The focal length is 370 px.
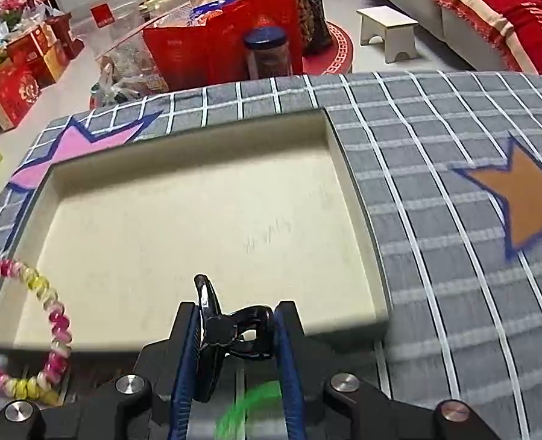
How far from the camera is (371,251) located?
9.23 inches

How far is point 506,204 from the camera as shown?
0.270 metres

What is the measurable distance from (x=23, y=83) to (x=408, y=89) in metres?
2.356

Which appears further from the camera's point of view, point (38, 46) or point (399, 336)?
point (38, 46)

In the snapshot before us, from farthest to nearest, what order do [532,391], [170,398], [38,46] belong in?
1. [38,46]
2. [532,391]
3. [170,398]

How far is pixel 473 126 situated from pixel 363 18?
4.955 feet

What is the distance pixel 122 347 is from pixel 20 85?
2.379 m

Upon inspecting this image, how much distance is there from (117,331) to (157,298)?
3.9 cm

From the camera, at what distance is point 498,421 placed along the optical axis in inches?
6.56

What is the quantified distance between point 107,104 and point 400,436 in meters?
0.909

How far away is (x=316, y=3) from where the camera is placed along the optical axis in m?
0.843

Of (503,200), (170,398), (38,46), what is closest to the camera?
(170,398)

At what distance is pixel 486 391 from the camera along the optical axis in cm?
18.1

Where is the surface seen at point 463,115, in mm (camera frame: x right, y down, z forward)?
(211, -111, 353)

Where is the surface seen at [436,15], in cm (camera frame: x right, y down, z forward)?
(72.0, -85.2, 128.2)

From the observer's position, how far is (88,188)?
35.3cm

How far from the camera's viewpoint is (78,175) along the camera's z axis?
0.349m

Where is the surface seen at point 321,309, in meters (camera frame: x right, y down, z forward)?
(0.034, 0.058, 0.236)

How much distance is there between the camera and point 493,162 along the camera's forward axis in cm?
30.3

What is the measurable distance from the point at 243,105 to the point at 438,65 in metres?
1.446

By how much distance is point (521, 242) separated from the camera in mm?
243

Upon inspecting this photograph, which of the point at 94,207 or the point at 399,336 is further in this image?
the point at 94,207
